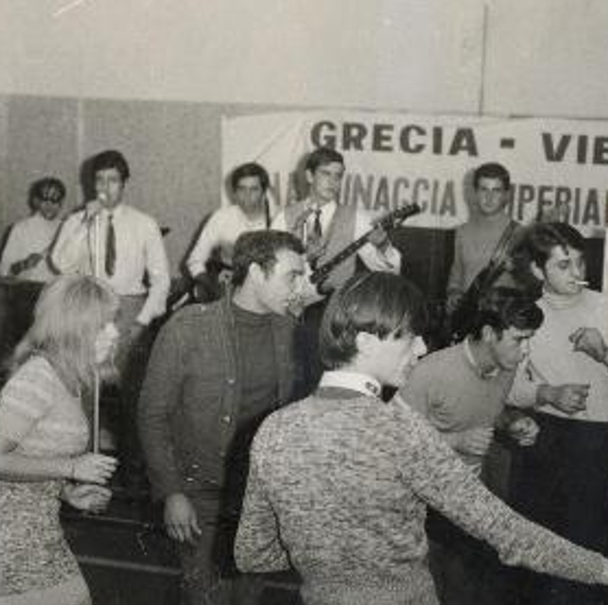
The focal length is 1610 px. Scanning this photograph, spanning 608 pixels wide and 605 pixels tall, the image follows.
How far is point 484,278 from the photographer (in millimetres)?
6445

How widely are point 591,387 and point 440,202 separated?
4300mm

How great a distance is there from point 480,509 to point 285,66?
818 cm

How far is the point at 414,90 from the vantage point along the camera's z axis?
36.2 ft

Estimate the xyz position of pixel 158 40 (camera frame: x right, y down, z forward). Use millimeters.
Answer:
(-1040, -1878, 11847)

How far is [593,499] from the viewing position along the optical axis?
251 inches

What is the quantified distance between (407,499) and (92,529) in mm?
5970

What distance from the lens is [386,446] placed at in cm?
359

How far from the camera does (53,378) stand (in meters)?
4.88

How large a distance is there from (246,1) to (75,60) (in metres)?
1.38

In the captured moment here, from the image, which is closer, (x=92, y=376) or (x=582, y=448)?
(x=92, y=376)

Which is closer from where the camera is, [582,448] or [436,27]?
[582,448]

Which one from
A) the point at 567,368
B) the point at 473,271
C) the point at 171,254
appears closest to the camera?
the point at 567,368

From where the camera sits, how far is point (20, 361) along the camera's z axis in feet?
16.3

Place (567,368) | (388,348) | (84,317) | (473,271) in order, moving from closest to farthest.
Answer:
(388,348) → (84,317) → (567,368) → (473,271)

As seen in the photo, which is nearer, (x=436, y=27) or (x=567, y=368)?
(x=567, y=368)

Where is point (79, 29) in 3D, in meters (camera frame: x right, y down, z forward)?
(-1.63, -1.98, 12.05)

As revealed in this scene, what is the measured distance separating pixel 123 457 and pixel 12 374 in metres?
5.45

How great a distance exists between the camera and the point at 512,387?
6239mm

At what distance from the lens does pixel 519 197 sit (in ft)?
33.6

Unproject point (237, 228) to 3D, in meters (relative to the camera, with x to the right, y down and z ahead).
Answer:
(-0.41, -0.46, 10.17)

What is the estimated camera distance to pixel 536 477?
644cm

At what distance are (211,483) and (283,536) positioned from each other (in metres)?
1.92
